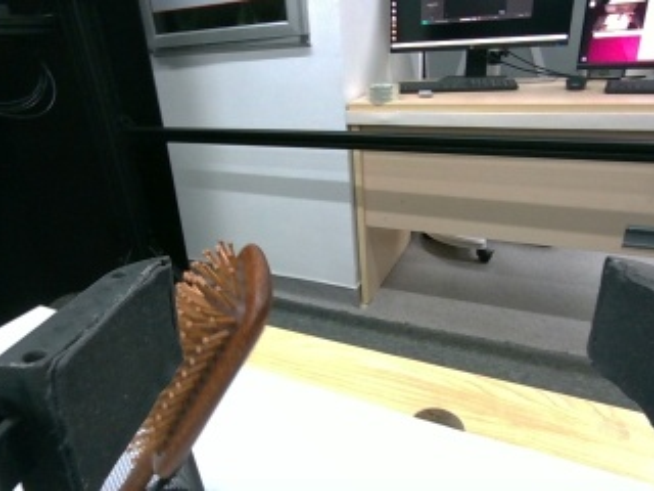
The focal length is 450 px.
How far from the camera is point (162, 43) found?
1.518 metres

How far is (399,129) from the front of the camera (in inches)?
50.96

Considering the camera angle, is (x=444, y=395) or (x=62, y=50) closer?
(x=444, y=395)

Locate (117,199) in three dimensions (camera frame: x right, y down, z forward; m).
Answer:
(-0.696, -0.154, 1.499)

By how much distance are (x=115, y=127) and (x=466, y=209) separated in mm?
1135

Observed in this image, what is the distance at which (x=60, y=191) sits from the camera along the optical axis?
146.5 centimetres

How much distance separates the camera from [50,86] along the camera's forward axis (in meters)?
1.382

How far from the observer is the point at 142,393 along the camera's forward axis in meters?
0.082

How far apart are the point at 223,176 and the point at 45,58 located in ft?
2.112

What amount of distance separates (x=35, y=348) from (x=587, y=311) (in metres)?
1.779

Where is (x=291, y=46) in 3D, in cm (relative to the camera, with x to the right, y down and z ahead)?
(-10.7, -60.6, 134.8)

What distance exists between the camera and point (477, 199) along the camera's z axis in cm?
134.3

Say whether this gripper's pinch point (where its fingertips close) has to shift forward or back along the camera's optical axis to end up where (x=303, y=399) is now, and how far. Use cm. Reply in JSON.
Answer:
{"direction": "forward", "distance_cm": 31.4}

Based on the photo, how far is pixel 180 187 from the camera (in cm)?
180.6

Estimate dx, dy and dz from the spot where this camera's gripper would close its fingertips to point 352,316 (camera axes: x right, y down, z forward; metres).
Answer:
(0.084, 0.254, 1.532)

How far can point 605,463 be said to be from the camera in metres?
0.355

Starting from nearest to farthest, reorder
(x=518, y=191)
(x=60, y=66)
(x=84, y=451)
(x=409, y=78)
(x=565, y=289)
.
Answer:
(x=84, y=451) → (x=518, y=191) → (x=60, y=66) → (x=565, y=289) → (x=409, y=78)

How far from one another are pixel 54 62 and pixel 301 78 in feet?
2.478

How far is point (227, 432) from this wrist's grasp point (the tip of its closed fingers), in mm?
341

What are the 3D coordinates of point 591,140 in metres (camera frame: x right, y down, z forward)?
(0.531, -0.211, 0.867)

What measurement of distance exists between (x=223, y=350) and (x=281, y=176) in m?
1.401

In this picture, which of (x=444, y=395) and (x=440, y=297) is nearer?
(x=444, y=395)

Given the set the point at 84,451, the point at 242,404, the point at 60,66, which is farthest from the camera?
the point at 60,66

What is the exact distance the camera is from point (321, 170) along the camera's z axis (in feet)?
4.909

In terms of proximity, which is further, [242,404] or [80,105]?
[80,105]

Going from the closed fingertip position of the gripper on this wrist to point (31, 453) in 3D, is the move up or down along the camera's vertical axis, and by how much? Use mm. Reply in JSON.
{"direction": "down", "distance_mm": 22}

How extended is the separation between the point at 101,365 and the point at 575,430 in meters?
0.434
